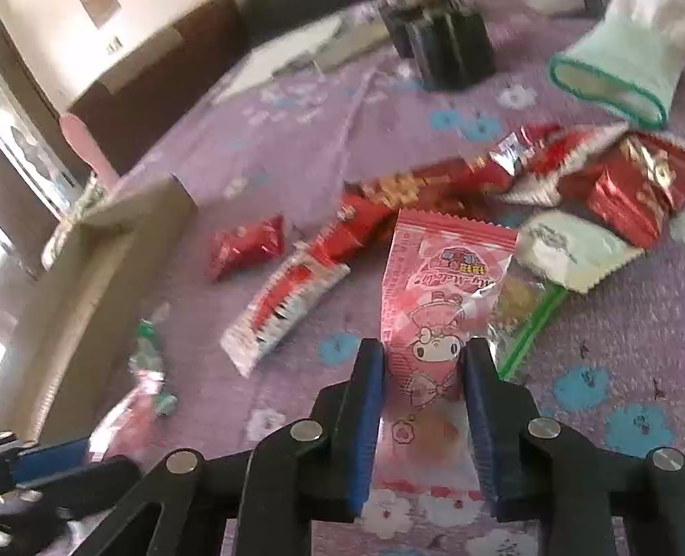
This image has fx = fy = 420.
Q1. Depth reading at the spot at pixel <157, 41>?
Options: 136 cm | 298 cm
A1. 136 cm

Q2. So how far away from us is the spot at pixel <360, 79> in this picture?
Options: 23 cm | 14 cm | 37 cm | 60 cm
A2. 37 cm

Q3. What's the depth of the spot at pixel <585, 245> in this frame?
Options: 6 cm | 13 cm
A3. 13 cm

